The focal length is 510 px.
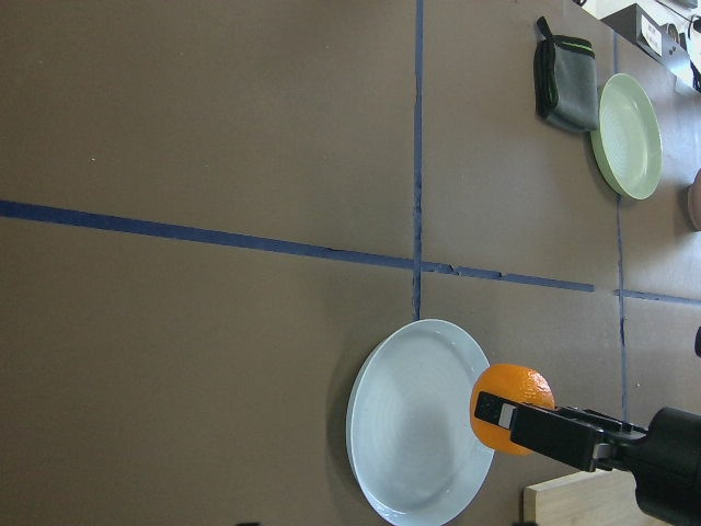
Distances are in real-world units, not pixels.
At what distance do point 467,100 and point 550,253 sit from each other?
8.60 inches

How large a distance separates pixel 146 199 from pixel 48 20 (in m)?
0.127

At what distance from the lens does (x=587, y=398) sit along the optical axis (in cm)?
65.9

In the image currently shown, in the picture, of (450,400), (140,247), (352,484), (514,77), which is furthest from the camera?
(514,77)

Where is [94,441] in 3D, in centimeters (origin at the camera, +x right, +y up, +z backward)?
(-16.3, -11.1, -32.3)

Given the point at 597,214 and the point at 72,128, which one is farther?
the point at 597,214

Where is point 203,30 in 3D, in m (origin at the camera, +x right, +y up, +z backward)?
(-0.113, 0.180, -0.389)

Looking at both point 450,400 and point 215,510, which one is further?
point 450,400

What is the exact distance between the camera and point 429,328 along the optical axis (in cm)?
48.6

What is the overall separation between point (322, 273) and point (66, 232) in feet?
0.637

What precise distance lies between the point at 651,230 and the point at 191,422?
755 mm

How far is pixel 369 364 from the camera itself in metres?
0.434

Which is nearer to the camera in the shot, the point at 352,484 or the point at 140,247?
the point at 140,247

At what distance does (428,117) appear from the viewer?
52.6cm

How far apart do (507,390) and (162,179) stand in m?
0.297

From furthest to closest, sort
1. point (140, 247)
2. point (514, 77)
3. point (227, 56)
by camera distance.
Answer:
1. point (514, 77)
2. point (227, 56)
3. point (140, 247)

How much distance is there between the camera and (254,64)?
1.354 feet

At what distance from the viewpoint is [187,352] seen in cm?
36.2

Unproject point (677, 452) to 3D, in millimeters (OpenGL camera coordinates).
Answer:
(198, -113, -307)

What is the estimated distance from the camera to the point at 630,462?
12.68 inches

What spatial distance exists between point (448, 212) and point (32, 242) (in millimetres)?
373

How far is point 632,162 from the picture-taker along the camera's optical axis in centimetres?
77.9

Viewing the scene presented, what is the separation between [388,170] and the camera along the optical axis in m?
0.488
